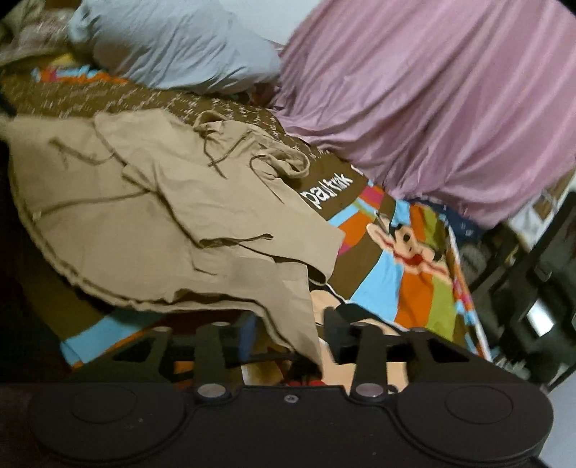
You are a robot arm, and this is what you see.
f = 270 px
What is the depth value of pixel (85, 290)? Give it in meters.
0.174 m
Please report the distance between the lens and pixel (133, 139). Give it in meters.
0.434 m
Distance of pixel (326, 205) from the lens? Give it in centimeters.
72.7 cm
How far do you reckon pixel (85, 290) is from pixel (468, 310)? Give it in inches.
28.9 in
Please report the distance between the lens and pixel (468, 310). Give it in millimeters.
553 mm
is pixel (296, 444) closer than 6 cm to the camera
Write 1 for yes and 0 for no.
1
